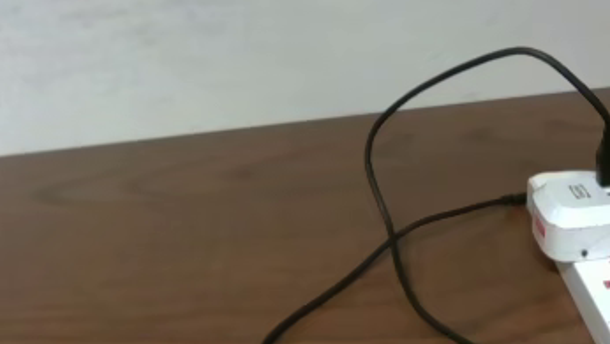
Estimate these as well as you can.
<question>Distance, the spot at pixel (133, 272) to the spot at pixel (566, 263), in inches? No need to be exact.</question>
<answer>12 inches.</answer>
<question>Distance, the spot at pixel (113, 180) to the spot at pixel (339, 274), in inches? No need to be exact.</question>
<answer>11 inches.</answer>
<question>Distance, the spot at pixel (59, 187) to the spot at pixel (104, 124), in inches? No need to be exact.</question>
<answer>4 inches.</answer>
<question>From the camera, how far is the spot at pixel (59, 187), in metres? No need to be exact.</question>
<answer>0.59 metres.</answer>
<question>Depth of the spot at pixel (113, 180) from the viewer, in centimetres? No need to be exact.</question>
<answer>58 centimetres.</answer>
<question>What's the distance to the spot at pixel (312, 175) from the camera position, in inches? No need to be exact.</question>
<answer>20 inches.</answer>
